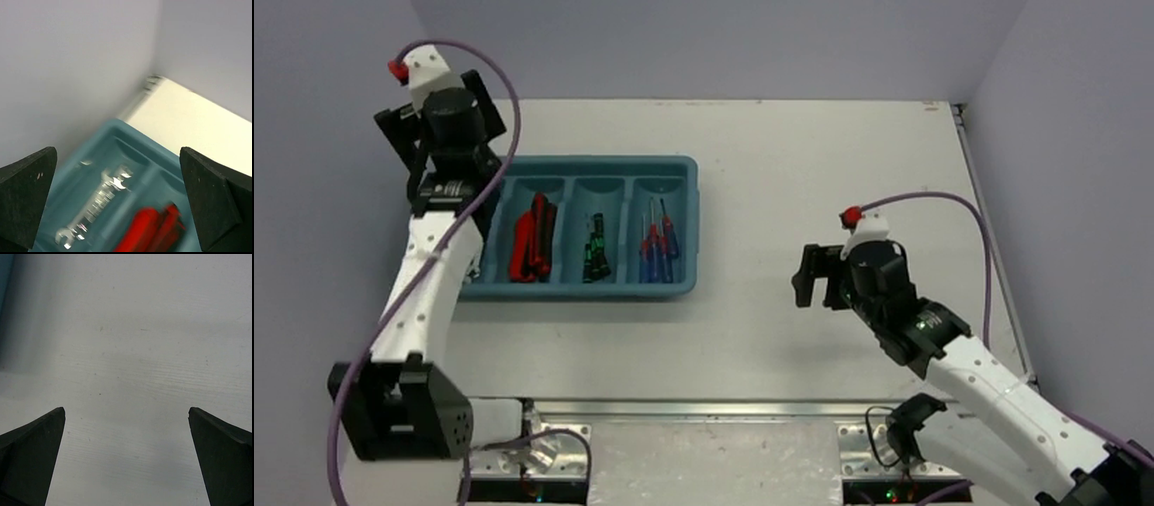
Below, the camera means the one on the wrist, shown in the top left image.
how far is the pliers near (153,231) in front of gripper along the direction its pointing -> 0.4 in
Does the pliers near (153,231) lie left or right of the jaws? -> right
